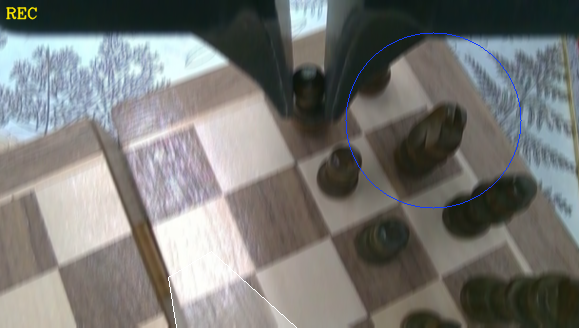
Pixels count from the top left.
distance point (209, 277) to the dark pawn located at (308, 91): 7 cm.
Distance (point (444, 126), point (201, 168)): 9 cm.
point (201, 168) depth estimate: 16 cm.
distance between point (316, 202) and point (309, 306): 4 cm.
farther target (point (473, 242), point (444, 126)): Point (473, 242).
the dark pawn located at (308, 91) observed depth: 13 cm.
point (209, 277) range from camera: 14 cm.
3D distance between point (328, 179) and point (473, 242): 6 cm.
